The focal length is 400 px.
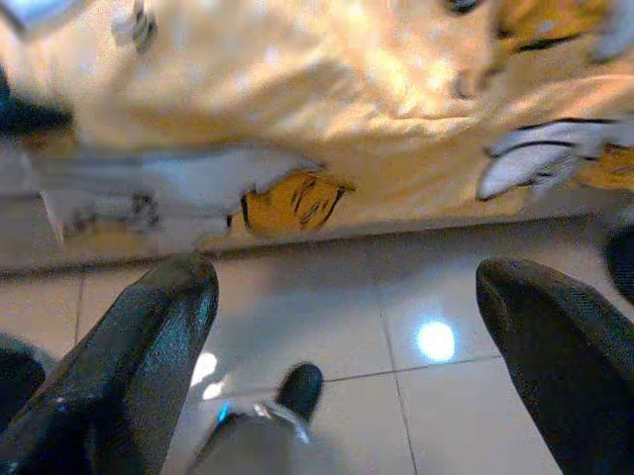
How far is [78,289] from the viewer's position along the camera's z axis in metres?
0.71

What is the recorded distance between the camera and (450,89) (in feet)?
1.17

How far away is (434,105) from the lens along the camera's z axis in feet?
1.17

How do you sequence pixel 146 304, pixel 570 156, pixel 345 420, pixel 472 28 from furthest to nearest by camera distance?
pixel 345 420 > pixel 570 156 > pixel 472 28 > pixel 146 304

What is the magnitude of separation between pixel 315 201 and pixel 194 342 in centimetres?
41.3

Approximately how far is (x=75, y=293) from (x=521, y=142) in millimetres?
735

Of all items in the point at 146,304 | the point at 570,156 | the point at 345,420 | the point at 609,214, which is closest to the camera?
the point at 146,304

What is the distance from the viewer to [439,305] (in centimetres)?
71.4

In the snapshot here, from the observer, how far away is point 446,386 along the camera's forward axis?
26.11 inches

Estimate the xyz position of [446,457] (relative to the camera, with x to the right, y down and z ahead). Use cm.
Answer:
(20.1, 35.0, 62.7)

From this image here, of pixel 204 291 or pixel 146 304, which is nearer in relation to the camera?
pixel 146 304

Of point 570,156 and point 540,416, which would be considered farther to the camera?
point 570,156

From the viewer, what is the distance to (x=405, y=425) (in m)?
0.64

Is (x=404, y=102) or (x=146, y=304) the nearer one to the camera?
(x=146, y=304)

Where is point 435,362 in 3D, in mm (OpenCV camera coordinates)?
(199, 218, 678)

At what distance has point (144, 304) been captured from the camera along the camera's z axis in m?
0.07

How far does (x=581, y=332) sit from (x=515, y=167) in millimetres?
462

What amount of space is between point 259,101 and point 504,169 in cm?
31.4

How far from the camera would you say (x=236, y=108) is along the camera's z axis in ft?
1.04

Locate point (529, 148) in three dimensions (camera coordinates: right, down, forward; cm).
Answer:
(23.9, -9.6, 45.2)

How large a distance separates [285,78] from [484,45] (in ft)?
0.55

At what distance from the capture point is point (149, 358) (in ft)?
0.21

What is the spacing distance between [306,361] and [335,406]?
0.08m
